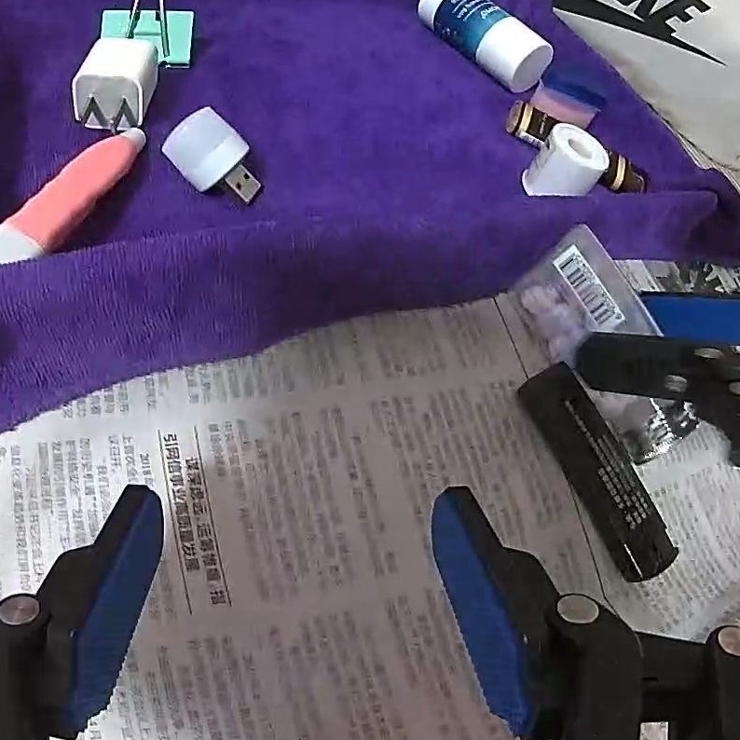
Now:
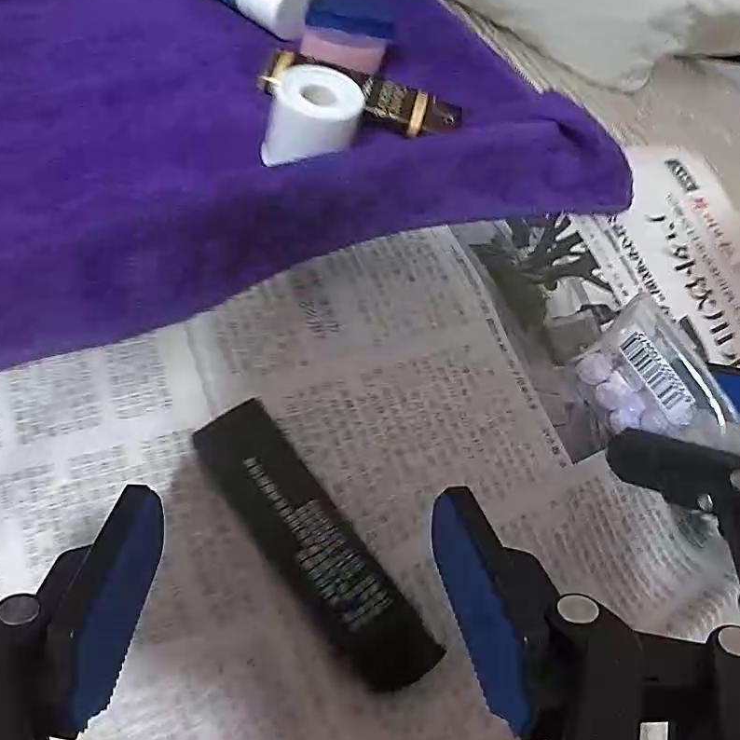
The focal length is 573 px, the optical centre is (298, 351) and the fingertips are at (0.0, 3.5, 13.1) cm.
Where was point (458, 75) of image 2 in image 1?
[642, 146]
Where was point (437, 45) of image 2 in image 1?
[627, 118]
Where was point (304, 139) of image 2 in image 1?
[561, 180]
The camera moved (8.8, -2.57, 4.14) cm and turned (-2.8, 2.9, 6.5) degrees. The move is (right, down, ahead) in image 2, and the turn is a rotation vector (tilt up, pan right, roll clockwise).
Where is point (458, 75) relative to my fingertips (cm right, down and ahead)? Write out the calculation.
In image 1: (642, 146)
Lens distortion: too large to triangulate
Depth ≈ 20.9 cm
Right of the camera ≈ 6.5 cm
Down from the camera ≈ -11.3 cm
Offset = (right, down, depth) - fingertips = (6.5, -11.3, 20.9) - (0.0, 3.5, 13.1) = (6.5, -14.8, 7.8) cm
Between the fingers? no
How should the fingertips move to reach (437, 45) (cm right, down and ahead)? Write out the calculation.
In image 1: (627, 118)
Lens distortion: too large to triangulate
Depth ≈ 21.4 cm
Right of the camera ≈ 5.9 cm
Down from the camera ≈ -13.1 cm
Offset = (right, down, depth) - fingertips = (5.9, -13.1, 21.4) - (0.0, 3.5, 13.1) = (5.9, -16.6, 8.3) cm
Between the fingers? no
